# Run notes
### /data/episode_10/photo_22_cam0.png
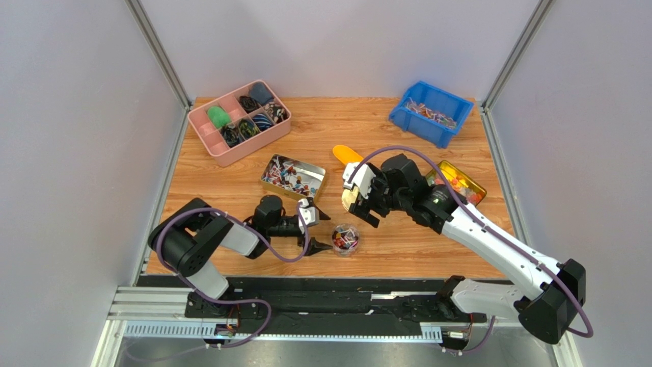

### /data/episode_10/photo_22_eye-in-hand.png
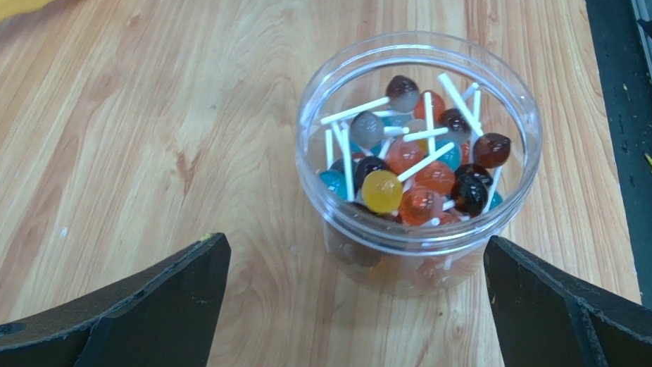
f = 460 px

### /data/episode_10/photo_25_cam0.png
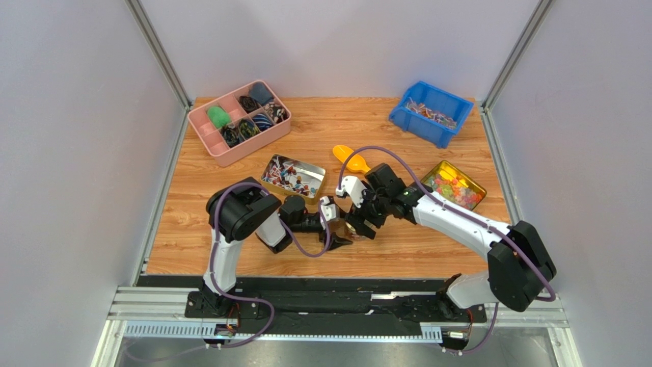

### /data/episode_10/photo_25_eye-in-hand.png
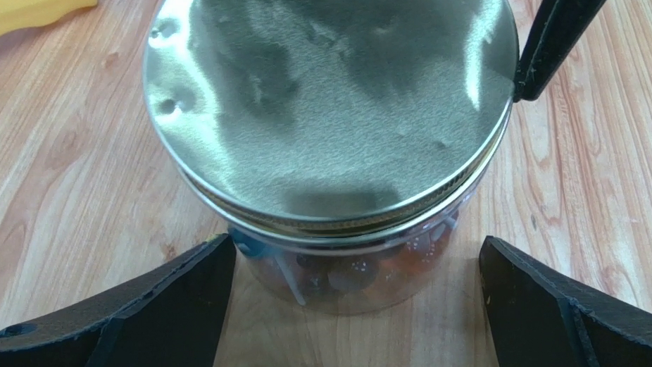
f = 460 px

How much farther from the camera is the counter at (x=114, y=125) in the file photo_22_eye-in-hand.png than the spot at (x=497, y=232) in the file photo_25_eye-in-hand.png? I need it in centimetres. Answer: 8.6 centimetres
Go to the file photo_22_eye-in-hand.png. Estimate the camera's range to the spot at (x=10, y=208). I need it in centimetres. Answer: 22.3 centimetres
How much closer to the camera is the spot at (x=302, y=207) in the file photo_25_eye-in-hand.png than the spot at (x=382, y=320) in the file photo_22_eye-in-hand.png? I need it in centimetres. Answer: 9.4 centimetres
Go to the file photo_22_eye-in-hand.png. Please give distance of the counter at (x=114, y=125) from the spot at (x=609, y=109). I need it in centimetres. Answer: 26.3 centimetres
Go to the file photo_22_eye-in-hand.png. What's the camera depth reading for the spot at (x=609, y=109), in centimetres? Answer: 23.9 centimetres
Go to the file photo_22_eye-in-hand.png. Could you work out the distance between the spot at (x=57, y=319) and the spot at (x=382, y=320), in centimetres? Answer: 12.4 centimetres
